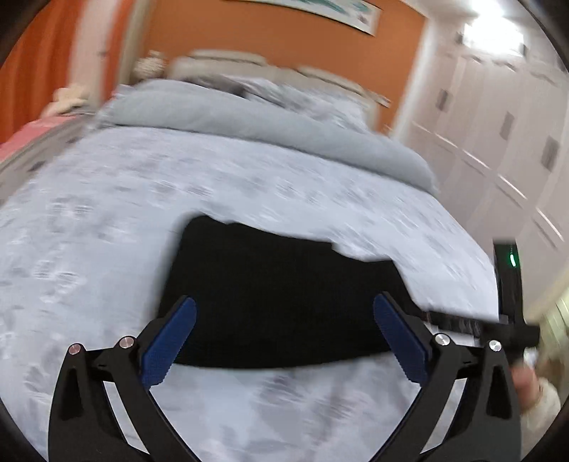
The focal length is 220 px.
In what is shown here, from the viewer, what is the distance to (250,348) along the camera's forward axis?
223mm

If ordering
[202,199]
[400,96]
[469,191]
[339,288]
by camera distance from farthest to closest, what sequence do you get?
[400,96] → [469,191] → [202,199] → [339,288]

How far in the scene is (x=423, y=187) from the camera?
952 millimetres

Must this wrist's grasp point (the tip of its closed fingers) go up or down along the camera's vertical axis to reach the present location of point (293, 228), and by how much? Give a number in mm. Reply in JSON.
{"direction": "up", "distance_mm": 39}

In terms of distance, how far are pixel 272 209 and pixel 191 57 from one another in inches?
69.70

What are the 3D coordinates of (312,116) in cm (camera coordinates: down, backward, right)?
(-67.0, -114.6, 17.1)

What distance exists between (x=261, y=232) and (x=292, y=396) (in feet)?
0.868

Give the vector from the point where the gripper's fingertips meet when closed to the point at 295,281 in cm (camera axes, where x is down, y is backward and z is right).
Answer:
(3.8, -18.1, 1.8)

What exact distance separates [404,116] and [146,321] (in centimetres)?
260.9

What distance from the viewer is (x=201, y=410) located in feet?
0.518

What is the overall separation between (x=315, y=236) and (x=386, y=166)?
68.7 centimetres

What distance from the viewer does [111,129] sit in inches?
27.43

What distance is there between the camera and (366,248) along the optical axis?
448 mm

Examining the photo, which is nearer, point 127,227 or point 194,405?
point 194,405

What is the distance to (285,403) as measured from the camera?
0.613 ft

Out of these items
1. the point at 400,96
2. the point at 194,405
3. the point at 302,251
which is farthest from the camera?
the point at 400,96

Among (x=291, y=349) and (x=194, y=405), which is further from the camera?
(x=291, y=349)

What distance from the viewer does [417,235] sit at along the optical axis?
0.567 metres

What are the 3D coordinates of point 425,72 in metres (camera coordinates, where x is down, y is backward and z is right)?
(-1.709, -1.501, 1.537)

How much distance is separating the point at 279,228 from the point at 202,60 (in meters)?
1.736

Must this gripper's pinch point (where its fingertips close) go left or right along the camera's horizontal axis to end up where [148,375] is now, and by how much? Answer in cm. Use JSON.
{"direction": "left", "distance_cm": 4.9}

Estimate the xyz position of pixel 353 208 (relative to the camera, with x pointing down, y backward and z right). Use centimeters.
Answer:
(-6.1, -57.9, 19.4)

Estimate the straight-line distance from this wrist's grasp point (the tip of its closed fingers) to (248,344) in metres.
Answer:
0.141

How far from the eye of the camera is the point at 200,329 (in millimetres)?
221

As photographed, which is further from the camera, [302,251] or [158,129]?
[158,129]

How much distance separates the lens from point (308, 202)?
540mm

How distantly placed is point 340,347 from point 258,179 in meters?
0.459
